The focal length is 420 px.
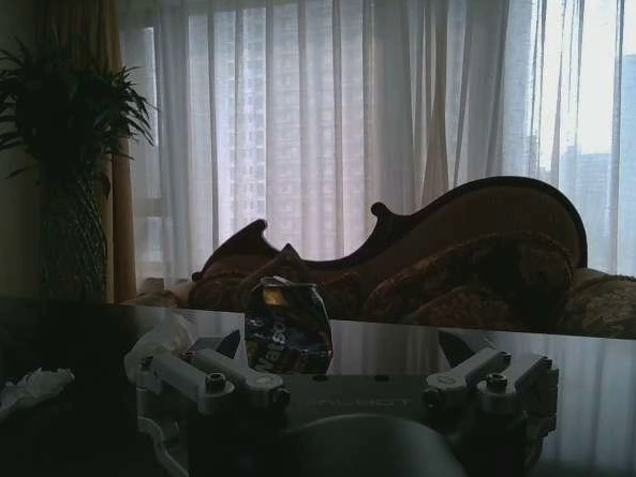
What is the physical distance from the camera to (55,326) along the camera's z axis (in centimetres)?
55.9

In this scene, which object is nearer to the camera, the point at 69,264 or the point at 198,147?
the point at 69,264

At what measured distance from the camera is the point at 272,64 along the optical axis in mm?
2481

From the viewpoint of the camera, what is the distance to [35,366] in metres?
0.424

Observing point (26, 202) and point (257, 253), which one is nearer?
point (257, 253)

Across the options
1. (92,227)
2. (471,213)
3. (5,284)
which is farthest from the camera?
(5,284)

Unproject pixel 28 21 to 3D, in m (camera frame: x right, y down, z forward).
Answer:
(-1.837, -1.376, 2.652)

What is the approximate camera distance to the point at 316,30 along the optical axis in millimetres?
2402

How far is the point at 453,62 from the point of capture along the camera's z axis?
2.258 m

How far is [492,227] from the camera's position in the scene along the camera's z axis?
5.271ft

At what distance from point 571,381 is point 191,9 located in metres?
2.883

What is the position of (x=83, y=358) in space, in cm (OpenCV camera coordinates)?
(-25.1, 12.9, 44.5)

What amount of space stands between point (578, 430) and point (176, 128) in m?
2.747

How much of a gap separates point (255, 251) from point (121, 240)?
4.126 ft

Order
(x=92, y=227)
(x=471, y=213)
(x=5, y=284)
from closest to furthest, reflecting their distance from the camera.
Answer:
(x=471, y=213) → (x=92, y=227) → (x=5, y=284)

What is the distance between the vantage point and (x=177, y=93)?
8.706 ft

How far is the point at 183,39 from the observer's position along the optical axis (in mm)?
2613

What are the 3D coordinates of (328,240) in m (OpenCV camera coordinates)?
(0.063, 0.011, 2.486)

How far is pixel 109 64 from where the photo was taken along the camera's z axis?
8.521 feet

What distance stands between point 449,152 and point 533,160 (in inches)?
16.94

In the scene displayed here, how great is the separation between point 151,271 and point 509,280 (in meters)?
2.281

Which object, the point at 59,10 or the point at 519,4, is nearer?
the point at 519,4

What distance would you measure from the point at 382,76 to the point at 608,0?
1150 millimetres
